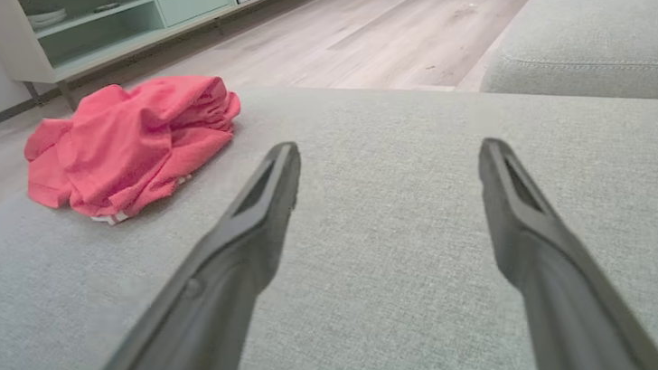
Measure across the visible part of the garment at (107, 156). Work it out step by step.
True span ≈ 20.7 cm
Endpoints: (33, 199), (226, 90)
Apparent span = √((226 - 33)² + (199 - 90)²) = 222 px
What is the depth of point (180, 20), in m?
2.184
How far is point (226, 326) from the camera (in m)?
0.067
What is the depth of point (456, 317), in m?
0.208
